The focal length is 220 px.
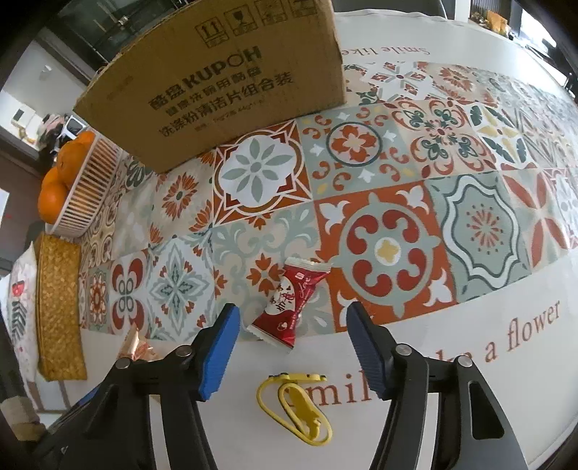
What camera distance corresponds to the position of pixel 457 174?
14.5 cm

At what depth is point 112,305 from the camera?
0.214 metres

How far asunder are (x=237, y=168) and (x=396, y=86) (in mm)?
202

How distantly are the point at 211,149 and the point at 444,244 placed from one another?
0.245 m

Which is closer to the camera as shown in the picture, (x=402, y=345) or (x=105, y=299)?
(x=402, y=345)

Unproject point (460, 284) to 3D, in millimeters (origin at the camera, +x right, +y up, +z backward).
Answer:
(123, -26, -128)

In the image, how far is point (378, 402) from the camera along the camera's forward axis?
12.3 cm

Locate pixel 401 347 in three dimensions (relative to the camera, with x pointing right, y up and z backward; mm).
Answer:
(42, -38, -72)

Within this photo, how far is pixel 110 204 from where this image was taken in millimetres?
266

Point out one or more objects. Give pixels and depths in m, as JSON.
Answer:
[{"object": "small red candy wrapper", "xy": [289, 302], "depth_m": 0.139}, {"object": "yellow plastic clip", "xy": [296, 409], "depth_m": 0.126}, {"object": "cardboard box", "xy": [224, 72], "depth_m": 0.129}]

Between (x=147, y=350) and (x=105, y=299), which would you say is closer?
(x=147, y=350)

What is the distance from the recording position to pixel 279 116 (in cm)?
19.2

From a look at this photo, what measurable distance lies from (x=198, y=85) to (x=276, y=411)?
0.268 metres

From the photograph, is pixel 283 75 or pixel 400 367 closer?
pixel 400 367

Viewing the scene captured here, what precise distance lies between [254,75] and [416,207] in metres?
0.166

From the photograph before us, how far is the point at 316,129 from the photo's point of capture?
190 mm

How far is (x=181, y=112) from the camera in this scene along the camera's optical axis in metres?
0.156

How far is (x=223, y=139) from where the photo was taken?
0.207m
